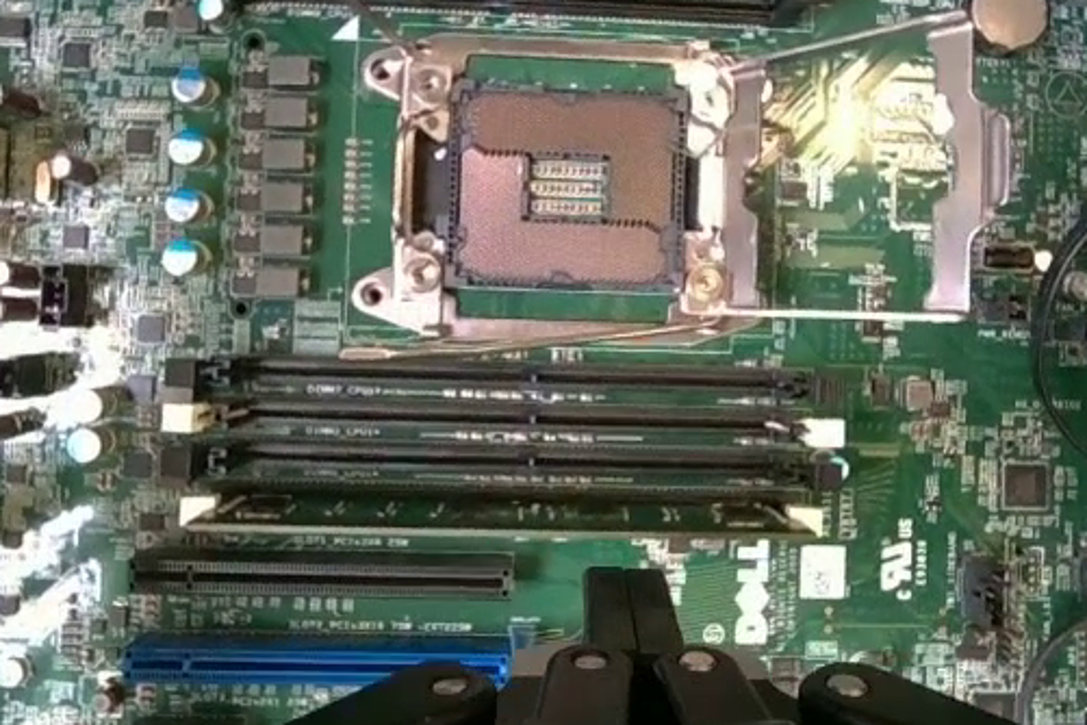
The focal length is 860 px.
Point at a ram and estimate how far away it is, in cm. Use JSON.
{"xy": [513, 513], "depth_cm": 19.7}
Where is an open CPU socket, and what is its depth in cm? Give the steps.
Position in the image: (545, 194)
Edges: (395, 185), (740, 197)
Apparent size = √((740 − 395)² + (197 − 185)²) = 345 px
Real size ≈ 8.5 cm
Distance from the camera = focal length × real size / apparent size = 860 × 8.5 / 345 = 21.2 cm
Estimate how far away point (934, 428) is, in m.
0.218
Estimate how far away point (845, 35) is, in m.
0.221
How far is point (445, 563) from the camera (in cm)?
20.5
